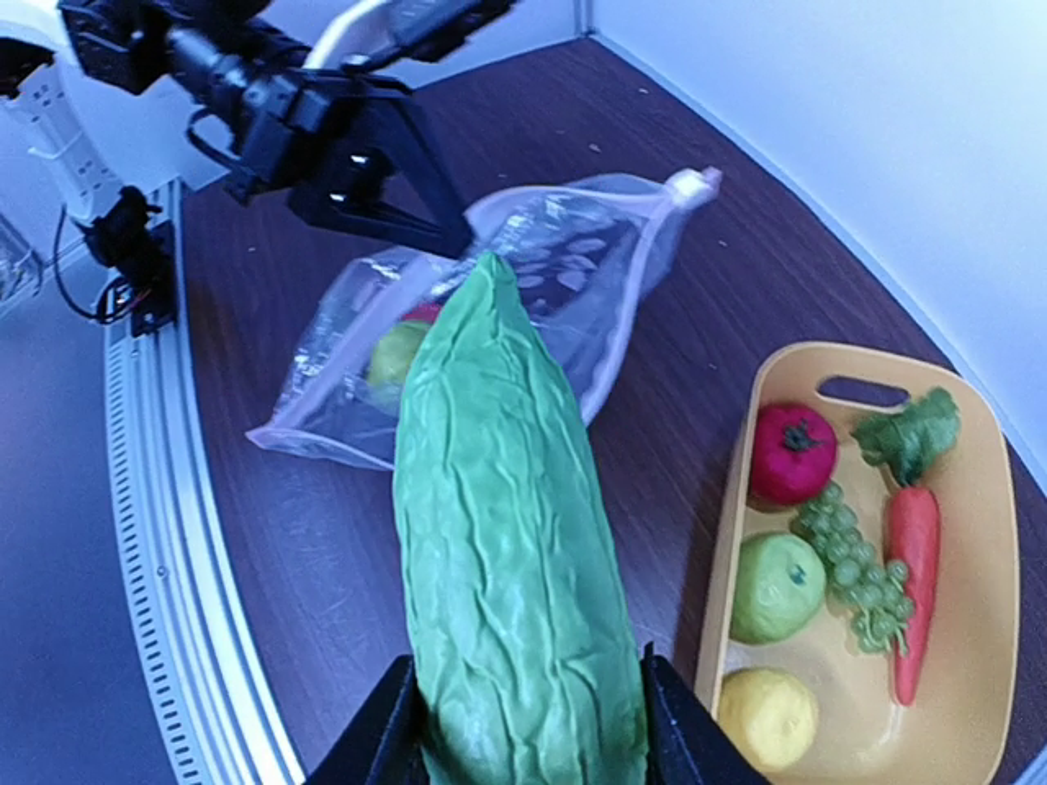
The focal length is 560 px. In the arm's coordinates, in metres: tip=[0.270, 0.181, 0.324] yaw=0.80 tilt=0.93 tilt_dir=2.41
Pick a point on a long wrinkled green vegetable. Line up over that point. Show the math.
Long wrinkled green vegetable: pixel (507, 556)
Going straight down, the gripper lands at: (540, 686)
Error right in the image ≈ -0.004 m
Error up in the image ≈ 0.020 m
Image right, in the arm's axes = (cos(yaw), sin(yaw)) = (cos(0.80), sin(0.80)) = (0.697, 0.717)
Image up, in the arm's axes = (-sin(yaw), cos(yaw)) = (-0.717, 0.697)
Move = error right · image right + error up · image up = -0.004 · (0.697, 0.717) + 0.020 · (-0.717, 0.697) = (-0.017, 0.011) m
Target = tip + move = (0.270, 0.181) + (-0.017, 0.011) = (0.253, 0.192) m
Distance to move = √((-0.017)² + 0.011²) = 0.02025 m
Lined up already (within 0.02 m)? 0.02025 ≥ 0.02, so no
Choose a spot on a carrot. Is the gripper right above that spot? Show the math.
Carrot: pixel (913, 581)
Going straight down, the gripper lands at: (540, 686)
Error right in the image ≈ 0.271 m
Error up in the image ≈ 0.039 m
Image right, in the arm's axes = (cos(yaw), sin(yaw)) = (cos(0.80), sin(0.80)) = (0.697, 0.717)
Image up, in the arm's axes = (-sin(yaw), cos(yaw)) = (-0.717, 0.697)
Move = error right · image right + error up · image up = 0.271 · (0.697, 0.717) + 0.039 · (-0.717, 0.697) = (0.161, 0.221) m
Target = tip + move = (0.270, 0.181) + (0.161, 0.221) = (0.431, 0.402) m
Distance to move = √(0.161² + 0.221²) = 0.273 m
Lined up (within 0.02 m)? 0.273 ≥ 0.02, so no
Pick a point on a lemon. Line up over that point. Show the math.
Lemon: pixel (768, 717)
Going straight down, the gripper lands at: (540, 686)
Error right in the image ≈ 0.127 m
Error up in the image ≈ -0.036 m
Image right, in the arm's axes = (cos(yaw), sin(yaw)) = (cos(0.80), sin(0.80)) = (0.697, 0.717)
Image up, in the arm's axes = (-sin(yaw), cos(yaw)) = (-0.717, 0.697)
Move = error right · image right + error up · image up = 0.127 · (0.697, 0.717) + (-0.036) · (-0.717, 0.697) = (0.114, 0.066) m
Target = tip + move = (0.270, 0.181) + (0.114, 0.066) = (0.384, 0.247) m
Distance to move = √(0.114² + 0.066²) = 0.132 m
Lined up already (within 0.02 m)? 0.132 ≥ 0.02, so no
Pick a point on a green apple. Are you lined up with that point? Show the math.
Green apple: pixel (776, 586)
Going straight down, the gripper lands at: (540, 686)
Error right in the image ≈ 0.139 m
Error up in the image ≈ 0.047 m
Image right, in the arm's axes = (cos(yaw), sin(yaw)) = (cos(0.80), sin(0.80)) = (0.697, 0.717)
Image up, in the arm's axes = (-sin(yaw), cos(yaw)) = (-0.717, 0.697)
Move = error right · image right + error up · image up = 0.139 · (0.697, 0.717) + 0.047 · (-0.717, 0.697) = (0.063, 0.132) m
Target = tip + move = (0.270, 0.181) + (0.063, 0.132) = (0.333, 0.313) m
Distance to move = √(0.063² + 0.132²) = 0.146 m
Lined up (within 0.02 m)? 0.146 ≥ 0.02, so no
